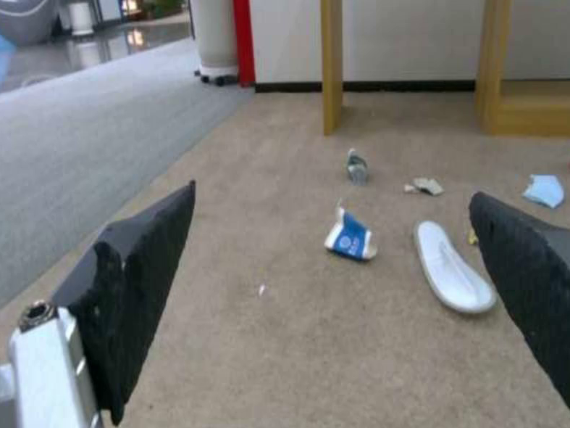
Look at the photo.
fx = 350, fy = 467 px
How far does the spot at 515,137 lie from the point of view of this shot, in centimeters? 129.2 cm
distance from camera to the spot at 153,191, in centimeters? 125.1 cm
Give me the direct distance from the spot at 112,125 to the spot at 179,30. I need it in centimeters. 427.6 cm
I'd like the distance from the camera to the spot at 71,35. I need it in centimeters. 600.9 cm
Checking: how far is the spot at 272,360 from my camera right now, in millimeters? 649 mm
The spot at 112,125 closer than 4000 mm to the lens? Yes
